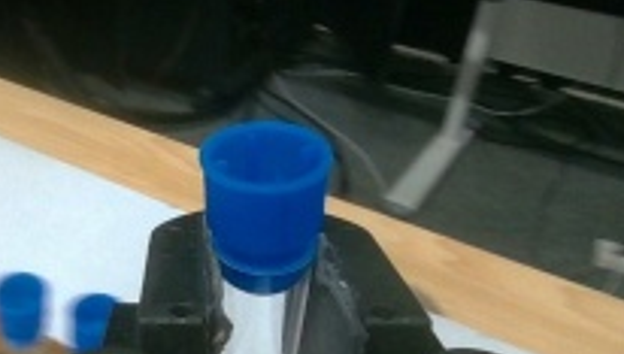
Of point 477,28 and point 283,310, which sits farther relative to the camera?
point 477,28

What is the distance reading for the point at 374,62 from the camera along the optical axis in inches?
68.80

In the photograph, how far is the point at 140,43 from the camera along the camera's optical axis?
1.596m

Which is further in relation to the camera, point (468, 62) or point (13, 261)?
point (468, 62)

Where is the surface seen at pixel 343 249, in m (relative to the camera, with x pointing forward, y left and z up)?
(0.089, -0.004, -0.010)

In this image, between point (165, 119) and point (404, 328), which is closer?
point (404, 328)

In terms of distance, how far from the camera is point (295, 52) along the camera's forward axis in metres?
2.167

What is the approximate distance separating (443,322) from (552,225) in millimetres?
1286

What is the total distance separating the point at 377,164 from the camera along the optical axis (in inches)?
67.42

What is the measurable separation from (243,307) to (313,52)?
2.195 metres

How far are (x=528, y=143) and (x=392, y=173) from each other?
1.345ft

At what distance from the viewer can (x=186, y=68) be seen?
5.395 feet

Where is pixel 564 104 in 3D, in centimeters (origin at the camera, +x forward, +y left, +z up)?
(207.8, -70.9, 20.2)

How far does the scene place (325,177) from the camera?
0.228 feet

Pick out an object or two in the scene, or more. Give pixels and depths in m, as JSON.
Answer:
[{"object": "blue cap", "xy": [265, 210], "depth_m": 0.067}]

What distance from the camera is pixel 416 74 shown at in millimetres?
2190

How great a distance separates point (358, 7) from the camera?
186.2cm

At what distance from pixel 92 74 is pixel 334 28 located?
29.62 inches
